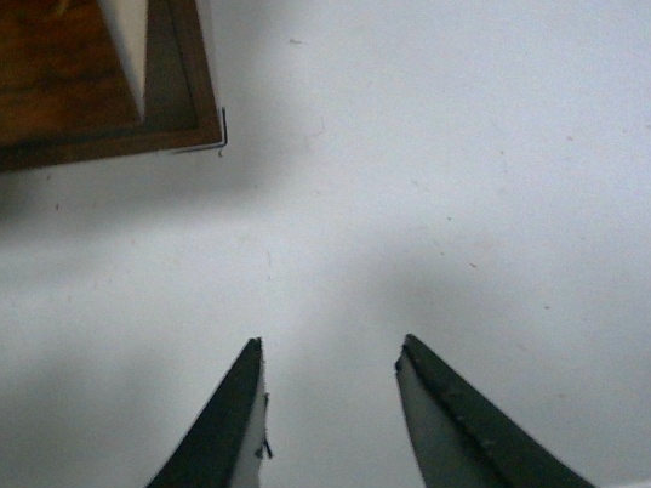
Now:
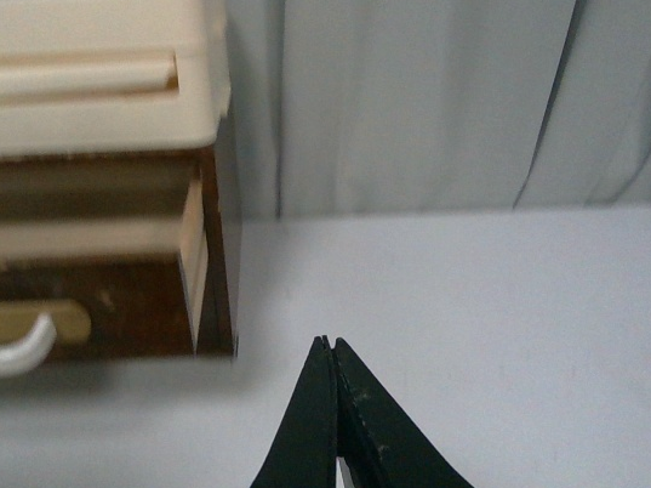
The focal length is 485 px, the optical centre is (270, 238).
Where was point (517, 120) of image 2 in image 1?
out of view
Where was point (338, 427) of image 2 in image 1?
on the gripper
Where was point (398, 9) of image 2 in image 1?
out of view
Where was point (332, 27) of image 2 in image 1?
out of view
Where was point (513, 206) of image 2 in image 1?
out of view
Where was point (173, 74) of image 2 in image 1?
out of view
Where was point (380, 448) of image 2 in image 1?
on the gripper
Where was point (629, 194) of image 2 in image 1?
out of view
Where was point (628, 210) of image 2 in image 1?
out of view
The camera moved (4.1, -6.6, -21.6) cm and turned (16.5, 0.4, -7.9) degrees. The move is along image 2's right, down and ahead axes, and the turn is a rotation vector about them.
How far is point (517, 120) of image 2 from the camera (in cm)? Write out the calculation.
Match in image 1: out of view, so can't triangulate
Estimated depth ≈ 60.5 cm
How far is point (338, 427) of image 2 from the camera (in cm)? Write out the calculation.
Match in image 1: it moves with the camera, so can't triangulate
Estimated depth ≈ 8.1 cm
